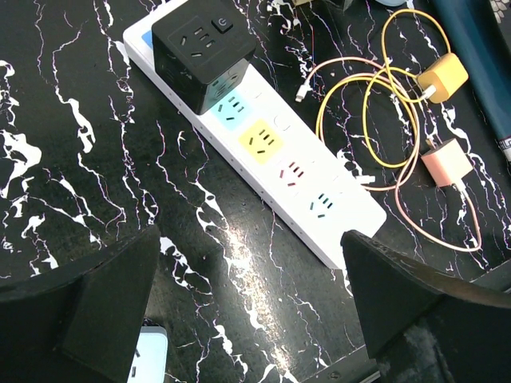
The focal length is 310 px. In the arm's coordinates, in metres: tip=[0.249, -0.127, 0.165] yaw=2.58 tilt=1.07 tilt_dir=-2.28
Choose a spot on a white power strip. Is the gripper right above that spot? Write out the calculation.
White power strip: pixel (254, 129)
Spot straight below the gripper: (211, 242)
Gap right in the picture ≈ 0.032 m
Gap up in the picture ≈ 0.104 m
Picture right, in the arm's axes = (cos(yaw), sin(yaw)) = (cos(2.58), sin(2.58)) = (-0.846, 0.533)
Picture up, in the arm's axes = (-sin(yaw), cos(yaw)) = (-0.533, -0.846)
Move = gap right * picture right + gap up * picture up = 0.032 * (-0.846, 0.533) + 0.104 * (-0.533, -0.846) = (-0.083, -0.071) m
New position = tip + move = (0.249, -0.127) + (-0.083, -0.071) = (0.166, -0.198) m
Distance to move = sqrt((-0.083)^2 + (-0.071)^2) = 0.109 m
Lined up (within 0.02 m)? 0.109 >= 0.02, so no
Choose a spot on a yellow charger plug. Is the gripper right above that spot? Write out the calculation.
Yellow charger plug: pixel (445, 75)
Spot straight below the gripper: (211, 242)
Gap right in the picture ≈ 0.267 m
Gap up in the picture ≈ 0.200 m
Picture right, in the arm's axes = (cos(yaw), sin(yaw)) = (cos(2.58), sin(2.58)) = (-0.846, 0.533)
Picture up, in the arm's axes = (-sin(yaw), cos(yaw)) = (-0.533, -0.846)
Move = gap right * picture right + gap up * picture up = 0.267 * (-0.846, 0.533) + 0.200 * (-0.533, -0.846) = (-0.332, -0.027) m
New position = tip + move = (0.249, -0.127) + (-0.332, -0.027) = (-0.083, -0.154) m
Distance to move = sqrt((-0.332)^2 + (-0.027)^2) = 0.333 m
Lined up (within 0.02 m)? 0.333 >= 0.02, so no
